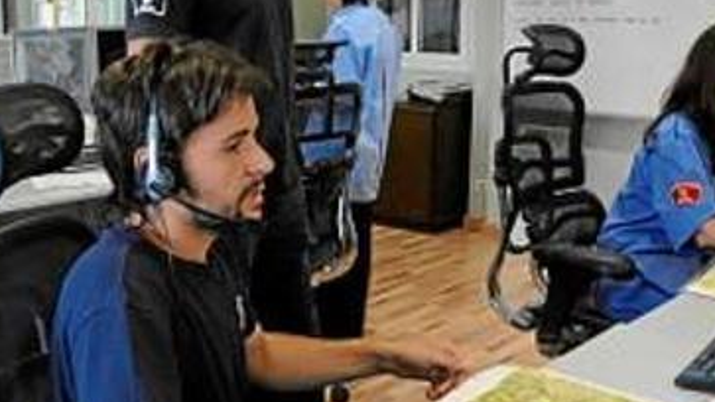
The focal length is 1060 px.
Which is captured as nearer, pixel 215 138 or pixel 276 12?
pixel 215 138

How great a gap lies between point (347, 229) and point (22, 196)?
1.03 metres

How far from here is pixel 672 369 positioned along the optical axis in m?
1.72

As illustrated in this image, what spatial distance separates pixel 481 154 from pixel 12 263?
5030 millimetres

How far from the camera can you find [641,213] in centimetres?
263

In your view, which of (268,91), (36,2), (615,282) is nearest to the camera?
(268,91)

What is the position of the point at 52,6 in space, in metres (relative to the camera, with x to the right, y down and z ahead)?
(-1.86, -1.19, 6.31)

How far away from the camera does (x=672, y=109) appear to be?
2.65m

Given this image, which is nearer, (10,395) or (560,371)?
(10,395)

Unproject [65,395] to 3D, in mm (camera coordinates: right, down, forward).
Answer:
(-335, 224, 1189)

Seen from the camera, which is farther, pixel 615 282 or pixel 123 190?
pixel 615 282

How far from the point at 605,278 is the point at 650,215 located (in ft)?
0.66

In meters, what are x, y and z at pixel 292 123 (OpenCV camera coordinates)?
(-0.13, -0.16, 2.15)

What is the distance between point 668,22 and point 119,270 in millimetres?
4582

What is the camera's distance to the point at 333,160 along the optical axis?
3370 millimetres

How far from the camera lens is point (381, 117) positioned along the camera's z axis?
3800 mm

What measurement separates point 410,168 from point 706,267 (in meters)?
3.67

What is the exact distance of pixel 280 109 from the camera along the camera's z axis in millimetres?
1912

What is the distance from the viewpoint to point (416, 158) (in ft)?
20.0

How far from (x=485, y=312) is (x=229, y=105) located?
11.6 feet

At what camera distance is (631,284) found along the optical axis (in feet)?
8.56

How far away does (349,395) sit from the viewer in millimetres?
3575

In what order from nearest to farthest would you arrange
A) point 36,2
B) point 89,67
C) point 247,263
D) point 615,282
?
point 247,263, point 615,282, point 89,67, point 36,2
